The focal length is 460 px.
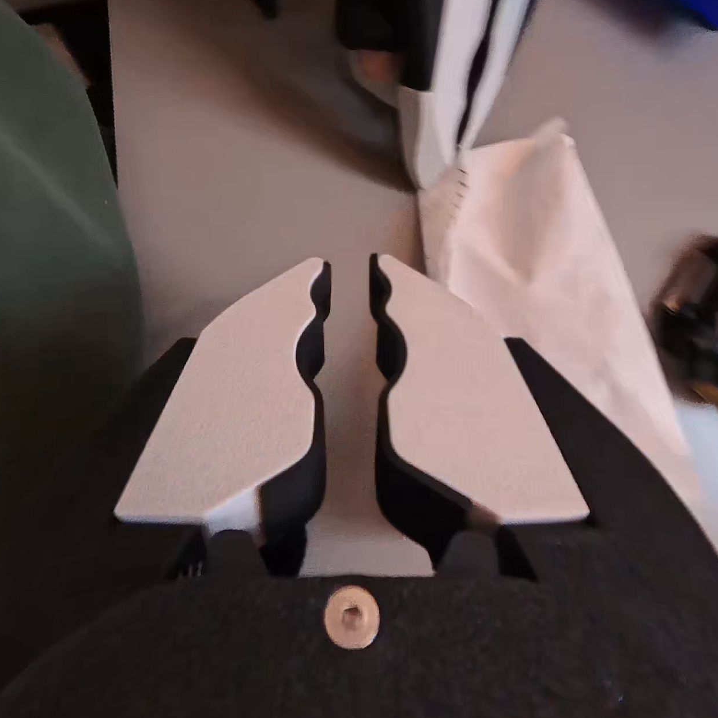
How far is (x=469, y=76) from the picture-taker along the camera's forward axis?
0.599 ft

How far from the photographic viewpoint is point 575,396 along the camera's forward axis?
0.277 ft

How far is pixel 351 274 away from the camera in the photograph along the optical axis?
0.709 feet

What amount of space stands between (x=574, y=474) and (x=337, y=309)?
15.5cm

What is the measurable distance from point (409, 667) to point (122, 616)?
30 millimetres

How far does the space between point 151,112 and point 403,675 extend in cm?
25.7

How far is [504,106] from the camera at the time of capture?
220 mm

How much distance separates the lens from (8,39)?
0.15m

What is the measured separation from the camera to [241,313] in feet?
0.33

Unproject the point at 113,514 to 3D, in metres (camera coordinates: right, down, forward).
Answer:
(-0.034, 0.020, 0.067)

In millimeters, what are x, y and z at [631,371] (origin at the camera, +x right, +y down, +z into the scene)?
(112, 2, 196)

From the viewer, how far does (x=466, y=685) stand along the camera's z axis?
5.0 centimetres

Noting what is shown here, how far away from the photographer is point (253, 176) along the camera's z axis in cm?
21.9

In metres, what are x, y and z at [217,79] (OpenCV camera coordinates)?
(-0.074, -0.148, 0.221)

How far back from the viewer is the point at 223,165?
219mm
